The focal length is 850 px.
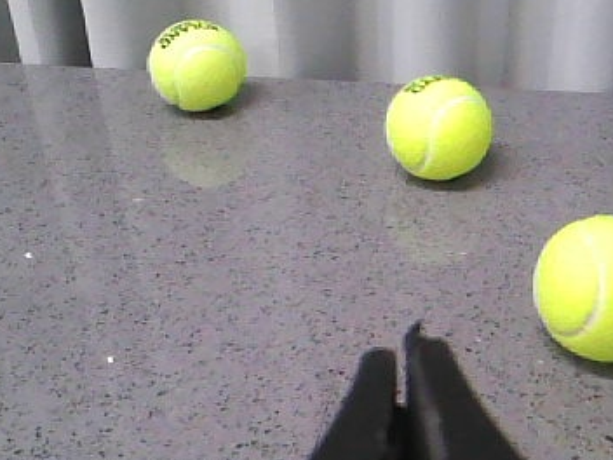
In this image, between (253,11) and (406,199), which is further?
(253,11)

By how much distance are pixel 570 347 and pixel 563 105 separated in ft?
0.995

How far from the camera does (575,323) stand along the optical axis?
365 millimetres

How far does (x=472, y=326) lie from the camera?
41.5 cm

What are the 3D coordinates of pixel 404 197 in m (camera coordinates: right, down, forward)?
(0.061, -0.020, 0.525)

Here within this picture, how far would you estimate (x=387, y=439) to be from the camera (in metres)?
0.090

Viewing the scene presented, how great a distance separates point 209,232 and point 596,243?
9.13 inches

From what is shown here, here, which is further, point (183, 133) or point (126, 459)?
point (183, 133)

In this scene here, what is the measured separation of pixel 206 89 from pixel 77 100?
130mm

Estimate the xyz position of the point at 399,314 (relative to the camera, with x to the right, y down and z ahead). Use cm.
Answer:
(4.7, 4.2, 42.8)

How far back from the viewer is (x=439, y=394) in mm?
98

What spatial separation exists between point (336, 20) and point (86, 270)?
32.0 centimetres

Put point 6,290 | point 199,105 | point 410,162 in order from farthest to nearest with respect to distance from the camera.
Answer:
1. point 199,105
2. point 410,162
3. point 6,290

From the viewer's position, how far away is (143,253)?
1.623 ft

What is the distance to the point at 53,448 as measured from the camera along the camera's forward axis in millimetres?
373

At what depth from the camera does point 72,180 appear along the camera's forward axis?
57.6cm

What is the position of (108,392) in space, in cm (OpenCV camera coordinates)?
(-8.6, 7.1, 39.8)

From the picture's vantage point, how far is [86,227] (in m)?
0.524

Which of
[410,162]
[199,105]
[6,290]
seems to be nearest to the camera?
[6,290]

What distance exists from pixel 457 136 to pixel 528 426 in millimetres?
204

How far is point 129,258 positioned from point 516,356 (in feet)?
0.727

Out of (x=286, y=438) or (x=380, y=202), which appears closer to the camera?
(x=286, y=438)

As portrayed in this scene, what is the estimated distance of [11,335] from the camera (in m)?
0.440
